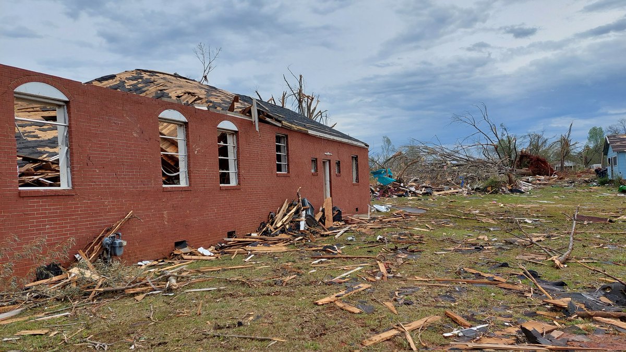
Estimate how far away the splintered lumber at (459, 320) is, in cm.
459.8
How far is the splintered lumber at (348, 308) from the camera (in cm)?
523.6
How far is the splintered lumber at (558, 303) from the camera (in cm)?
493.8
